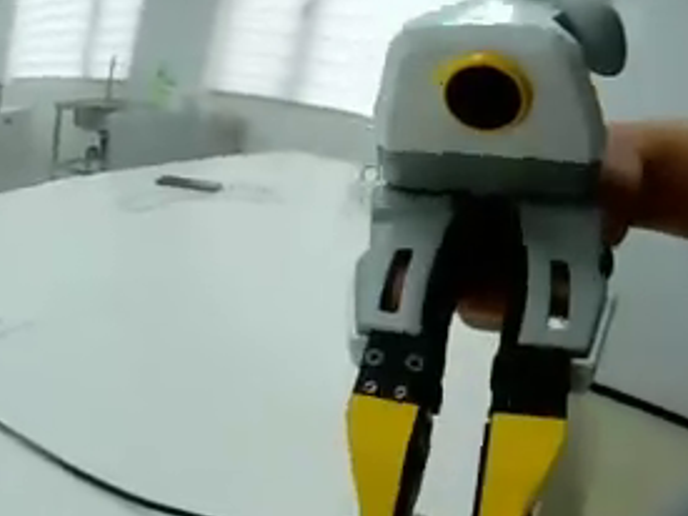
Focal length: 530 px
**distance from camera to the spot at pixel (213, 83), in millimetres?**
I'd say 2943 mm.

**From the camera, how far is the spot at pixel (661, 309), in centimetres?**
Maybe 205.7 cm.

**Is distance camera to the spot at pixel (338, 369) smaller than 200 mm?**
no

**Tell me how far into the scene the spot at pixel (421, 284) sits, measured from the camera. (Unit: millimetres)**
About 171 mm.

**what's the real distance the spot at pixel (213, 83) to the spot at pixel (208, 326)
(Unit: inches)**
The distance is about 104.4 in.

